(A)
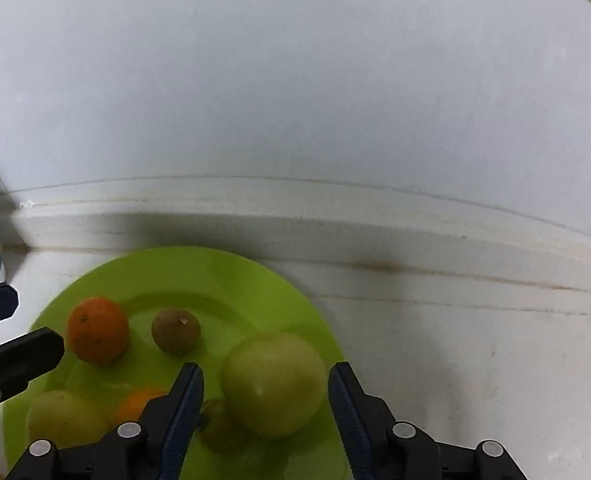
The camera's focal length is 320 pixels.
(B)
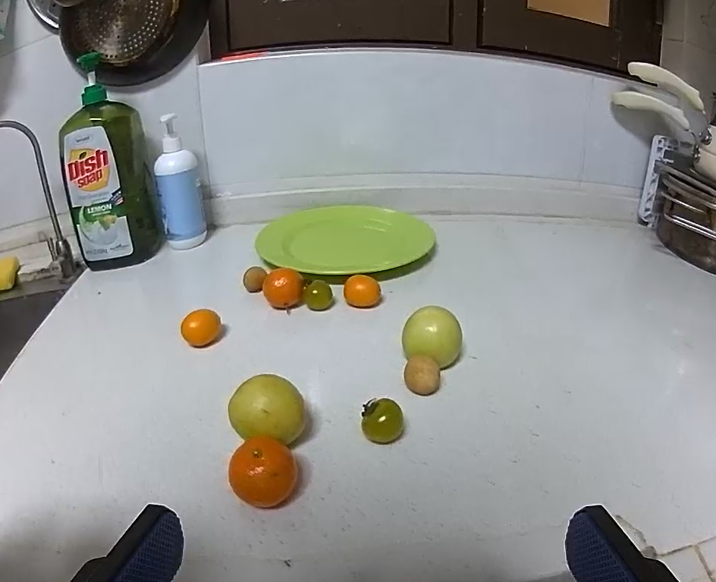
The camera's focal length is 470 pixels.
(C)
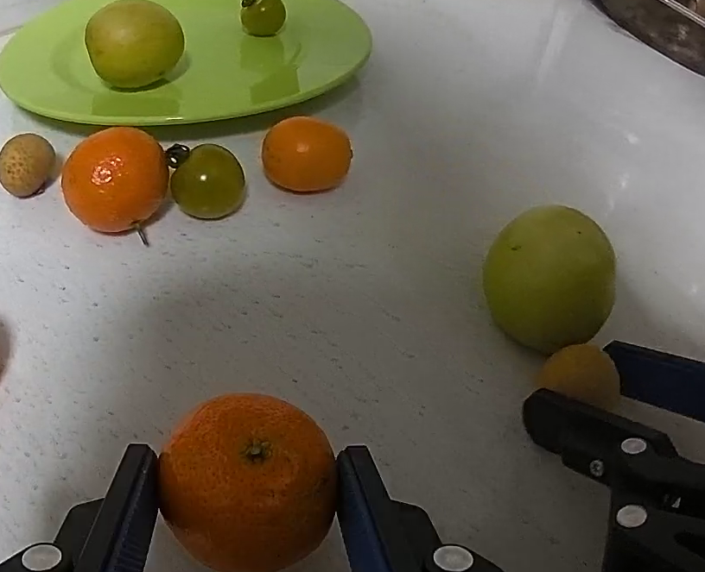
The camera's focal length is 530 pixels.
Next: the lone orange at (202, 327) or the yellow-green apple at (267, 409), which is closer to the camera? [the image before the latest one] yellow-green apple
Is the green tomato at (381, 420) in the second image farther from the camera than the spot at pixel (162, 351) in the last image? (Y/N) Y
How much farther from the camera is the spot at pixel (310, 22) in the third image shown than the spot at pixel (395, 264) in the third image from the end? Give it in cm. 7.8
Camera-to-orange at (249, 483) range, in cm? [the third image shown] 9.7
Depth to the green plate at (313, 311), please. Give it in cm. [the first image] 18.8
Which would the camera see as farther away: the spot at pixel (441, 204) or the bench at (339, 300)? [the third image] spot at pixel (441, 204)
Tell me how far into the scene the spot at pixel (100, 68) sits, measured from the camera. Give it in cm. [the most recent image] 23.1
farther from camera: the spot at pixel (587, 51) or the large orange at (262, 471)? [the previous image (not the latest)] spot at pixel (587, 51)
